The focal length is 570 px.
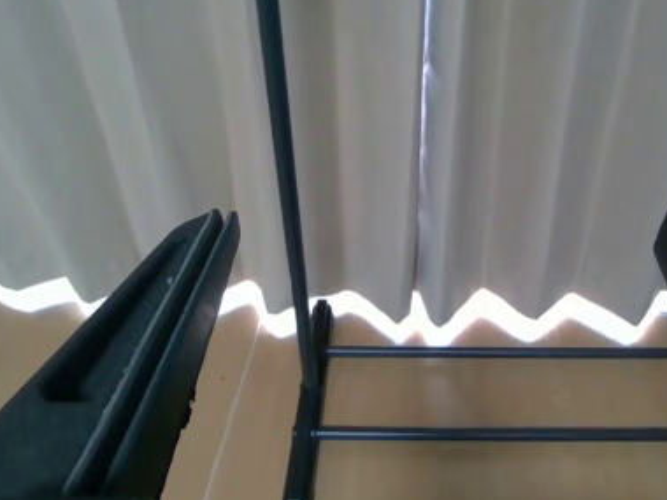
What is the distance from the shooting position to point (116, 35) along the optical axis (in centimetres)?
75.7

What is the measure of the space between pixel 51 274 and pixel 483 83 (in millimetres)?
834

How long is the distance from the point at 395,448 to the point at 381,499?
0.078 m

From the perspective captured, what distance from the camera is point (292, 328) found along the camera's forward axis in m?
1.022

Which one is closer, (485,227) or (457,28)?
(457,28)

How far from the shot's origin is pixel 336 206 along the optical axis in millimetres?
929

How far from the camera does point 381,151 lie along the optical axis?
81.7 centimetres

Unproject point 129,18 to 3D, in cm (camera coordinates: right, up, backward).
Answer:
(-25.0, 28.7, -73.6)

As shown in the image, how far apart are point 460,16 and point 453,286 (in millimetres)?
446

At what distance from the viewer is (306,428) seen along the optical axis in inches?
32.68

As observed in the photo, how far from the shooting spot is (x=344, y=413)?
2.902 feet

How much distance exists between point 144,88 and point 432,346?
1.942 ft

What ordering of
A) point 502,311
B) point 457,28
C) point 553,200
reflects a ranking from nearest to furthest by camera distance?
1. point 457,28
2. point 553,200
3. point 502,311

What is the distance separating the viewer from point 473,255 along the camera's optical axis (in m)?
0.926

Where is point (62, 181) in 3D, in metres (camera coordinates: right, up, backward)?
(-0.421, 0.108, -0.948)

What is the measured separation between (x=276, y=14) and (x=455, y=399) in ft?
2.029

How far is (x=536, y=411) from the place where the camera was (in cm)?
85.3

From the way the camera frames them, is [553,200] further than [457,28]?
Yes

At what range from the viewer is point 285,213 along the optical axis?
27.09 inches

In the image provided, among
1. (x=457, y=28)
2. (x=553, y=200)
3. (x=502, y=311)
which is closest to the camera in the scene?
(x=457, y=28)

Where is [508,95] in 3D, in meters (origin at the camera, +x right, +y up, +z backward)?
(0.234, 0.209, -0.747)

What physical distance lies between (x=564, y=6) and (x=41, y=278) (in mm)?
985
